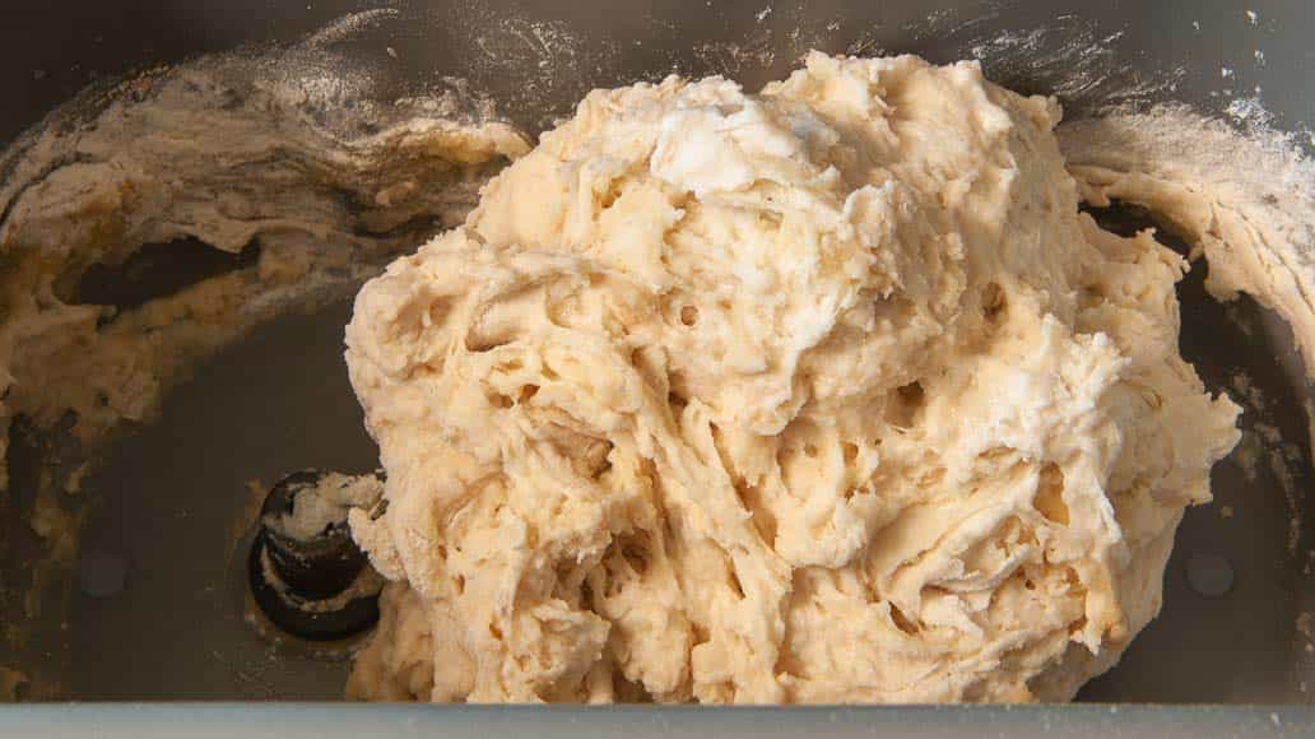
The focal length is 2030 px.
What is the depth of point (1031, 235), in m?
0.33
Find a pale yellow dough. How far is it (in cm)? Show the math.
Pixel: (775, 409)
Opposite edges: (384, 451), (1179, 359)
Size in the image = √((1179 - 384)² + (451 - 359)²) = 800 px
Real size ≈ 12.5 cm
Distance = focal length × real size / size in the image = 2030 × 12.5 / 800 = 31.7 cm
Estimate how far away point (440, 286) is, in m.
0.33
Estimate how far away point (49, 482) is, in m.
0.37
